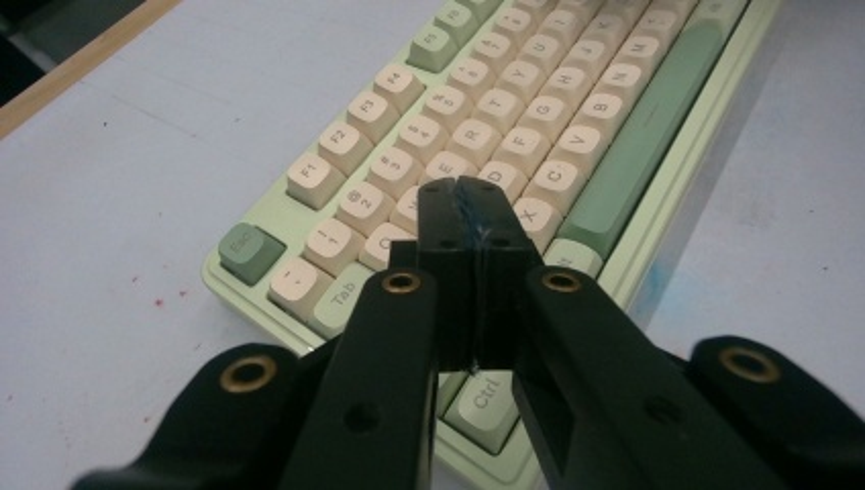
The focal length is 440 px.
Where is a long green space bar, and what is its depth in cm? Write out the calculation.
Location: (602, 209)
Edges: (629, 119), (670, 142)
Span in the image = √((670 - 629)² + (142 - 119)²) = 47 px
True span ≈ 1.7 cm
Distance from the camera = focal length × true span / span in the image = 440 × 1.7 / 47 = 15.9 cm
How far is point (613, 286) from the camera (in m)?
0.141
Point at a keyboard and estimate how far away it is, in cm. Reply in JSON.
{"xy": [551, 96], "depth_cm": 17.8}
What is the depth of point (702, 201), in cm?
17.3
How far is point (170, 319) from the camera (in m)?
0.197
